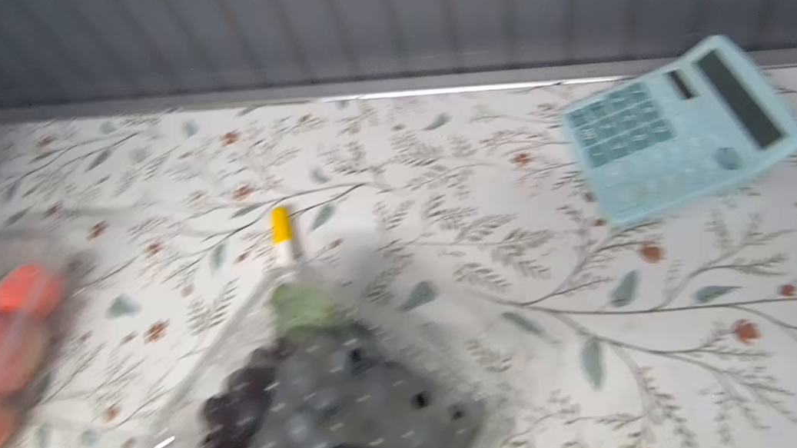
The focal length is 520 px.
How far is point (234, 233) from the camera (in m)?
0.464
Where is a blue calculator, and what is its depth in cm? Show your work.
Pixel: (672, 138)
Endpoints: (586, 179), (772, 88)
Size in the image = sqrt((772 - 586)**2 + (179 - 88)**2) = 207 px
True size ~ 15.2 cm
Depth = focal length * true size / size in the image = 520 * 15.2 / 207 = 38.2 cm
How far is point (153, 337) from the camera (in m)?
0.418
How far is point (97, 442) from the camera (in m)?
0.377
